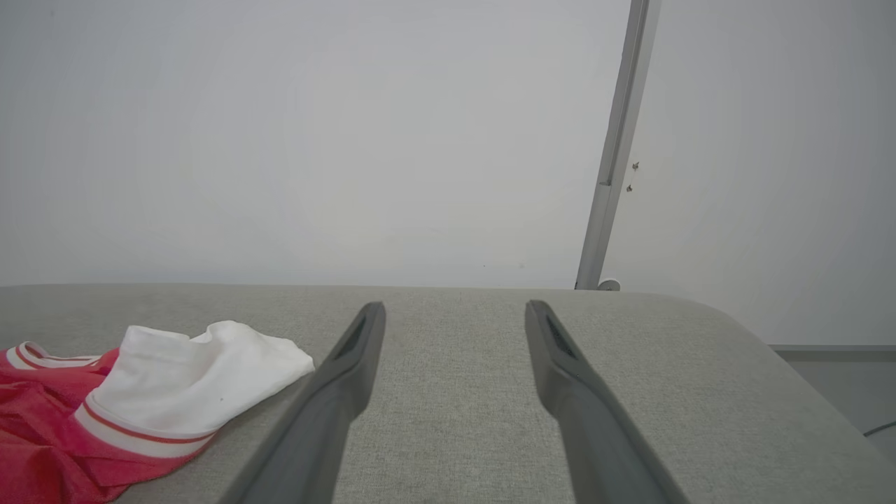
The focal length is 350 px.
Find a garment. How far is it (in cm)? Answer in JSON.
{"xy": [110, 415], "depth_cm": 20.4}
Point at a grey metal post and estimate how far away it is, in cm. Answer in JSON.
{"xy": [611, 180], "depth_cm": 60.6}
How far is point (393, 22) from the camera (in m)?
0.452
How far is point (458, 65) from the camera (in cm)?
47.5
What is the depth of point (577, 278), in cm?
65.1
